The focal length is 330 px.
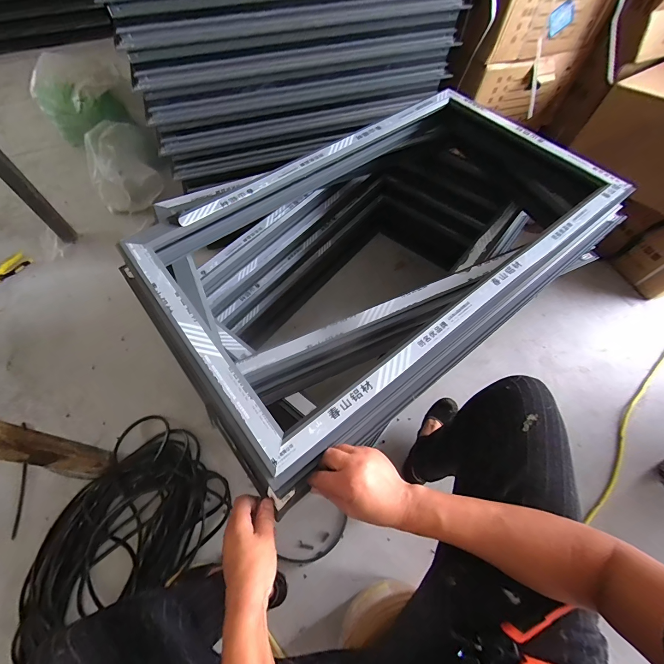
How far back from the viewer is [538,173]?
763 millimetres

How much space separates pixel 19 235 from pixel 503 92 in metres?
1.879

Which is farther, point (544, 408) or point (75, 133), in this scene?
point (75, 133)

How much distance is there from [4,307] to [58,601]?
0.960 meters

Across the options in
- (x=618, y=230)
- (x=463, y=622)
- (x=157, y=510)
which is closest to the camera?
(x=463, y=622)

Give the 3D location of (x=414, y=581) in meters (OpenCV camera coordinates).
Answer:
(0.192, 0.578, 0.758)

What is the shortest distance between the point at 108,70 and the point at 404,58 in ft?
4.655

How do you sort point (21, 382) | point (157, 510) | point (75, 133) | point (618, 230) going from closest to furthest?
point (157, 510), point (21, 382), point (618, 230), point (75, 133)

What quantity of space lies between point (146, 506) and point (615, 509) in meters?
1.261

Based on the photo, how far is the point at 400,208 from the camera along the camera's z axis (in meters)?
1.187

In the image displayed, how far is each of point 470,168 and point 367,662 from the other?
3.557 feet

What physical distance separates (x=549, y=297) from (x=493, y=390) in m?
0.854

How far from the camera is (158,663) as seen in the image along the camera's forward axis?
1.192ft

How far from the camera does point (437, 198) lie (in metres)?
1.092

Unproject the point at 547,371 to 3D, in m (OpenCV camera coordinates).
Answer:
(0.700, 0.130, 1.063)

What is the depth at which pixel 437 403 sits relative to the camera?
2.951ft

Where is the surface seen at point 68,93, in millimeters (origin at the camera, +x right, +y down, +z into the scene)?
(-1079, -977, 1338)

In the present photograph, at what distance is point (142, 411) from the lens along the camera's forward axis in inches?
39.30

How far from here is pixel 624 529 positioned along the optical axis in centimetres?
88.8

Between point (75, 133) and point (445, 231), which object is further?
point (75, 133)

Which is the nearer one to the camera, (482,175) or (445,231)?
(482,175)

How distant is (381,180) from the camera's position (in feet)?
3.766

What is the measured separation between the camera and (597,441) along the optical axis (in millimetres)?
950
